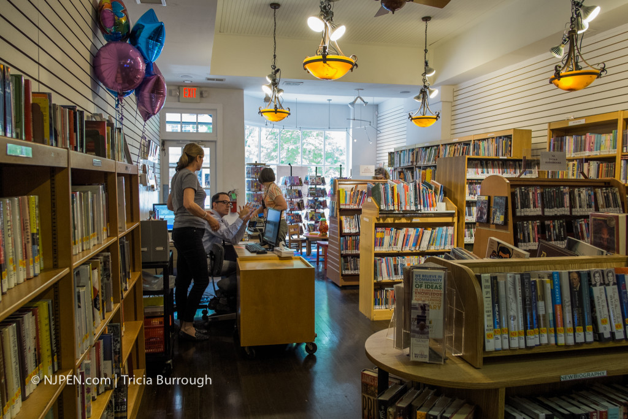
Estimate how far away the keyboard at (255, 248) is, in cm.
451.2
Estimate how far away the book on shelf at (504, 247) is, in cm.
242.0
